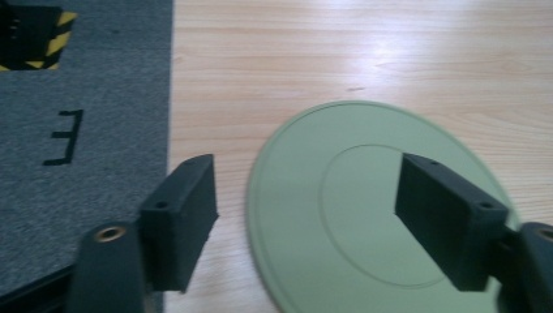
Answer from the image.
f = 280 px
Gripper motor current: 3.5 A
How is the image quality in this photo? The photo is bright but a little soft and grainy, with some glare at the top of the wooden surface.
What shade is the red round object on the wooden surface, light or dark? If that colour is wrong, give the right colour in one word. Green
What's the camera depth reading for the surface at (219, 192)? I need it in meters. Just the number. 0.158
What's the z-distance of the plate near (364, 215) from the camera? I need it in meters. Just the number. 0.158
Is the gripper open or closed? It is open
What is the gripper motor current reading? 3.5 A
